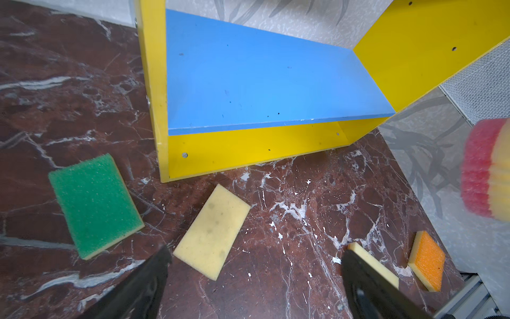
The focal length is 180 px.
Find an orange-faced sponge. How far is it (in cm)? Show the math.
Position in the image: (427, 255)
Endpoints: (423, 283), (430, 236)
Size in pixels = √((430 - 423)² + (283 - 236)²) = 48 px
True size ≈ 11.7 cm
Depth = focal length × true size / size in pixels = 180 × 11.7 / 48 = 43.9 cm
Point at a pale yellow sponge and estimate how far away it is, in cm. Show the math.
Position in the image: (202, 249)
Endpoints: (195, 219), (233, 243)
Size in pixels = √((233 - 195)² + (243 - 219)²) = 45 px
True size ≈ 6.8 cm
Depth = focal length × true size / size in pixels = 180 × 6.8 / 45 = 27.2 cm
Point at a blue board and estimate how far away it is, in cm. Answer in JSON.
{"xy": [248, 78], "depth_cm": 27.0}
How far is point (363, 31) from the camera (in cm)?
63.6
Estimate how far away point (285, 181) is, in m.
0.393
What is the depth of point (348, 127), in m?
0.525
